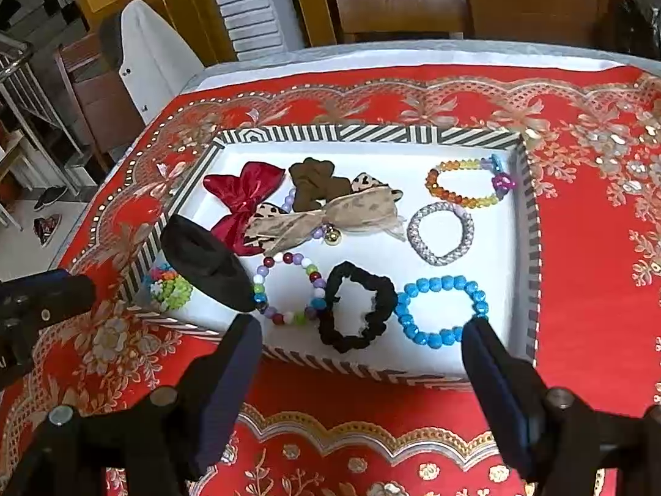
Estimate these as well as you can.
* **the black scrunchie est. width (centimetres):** 5.1
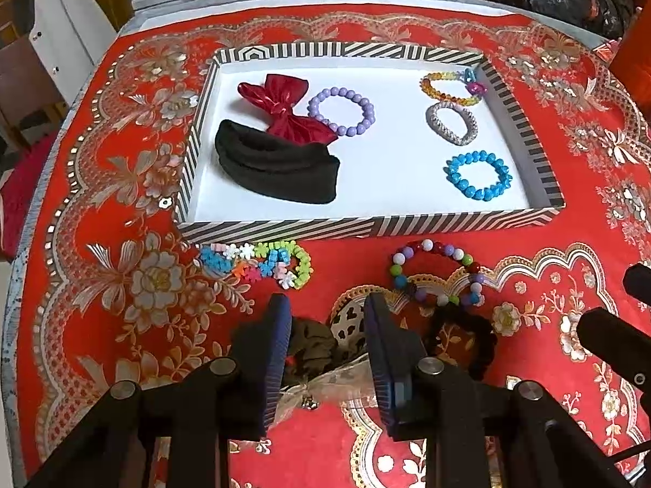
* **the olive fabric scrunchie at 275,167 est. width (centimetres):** 4.8
